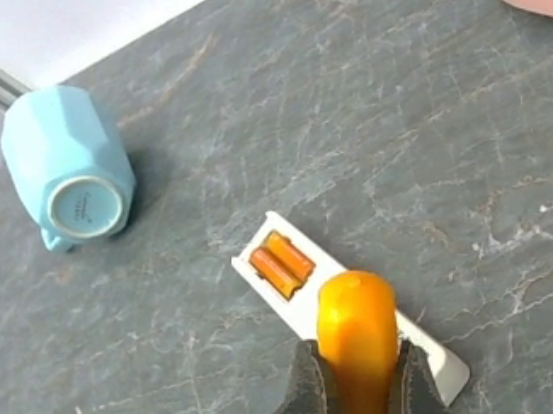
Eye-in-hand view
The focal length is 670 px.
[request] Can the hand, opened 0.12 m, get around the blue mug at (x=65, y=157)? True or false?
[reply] true
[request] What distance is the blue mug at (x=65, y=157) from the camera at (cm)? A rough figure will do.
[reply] approx. 43 cm
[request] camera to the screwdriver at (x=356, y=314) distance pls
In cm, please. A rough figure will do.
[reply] approx. 12 cm
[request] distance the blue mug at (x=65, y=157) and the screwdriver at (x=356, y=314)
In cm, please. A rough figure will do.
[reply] approx. 37 cm
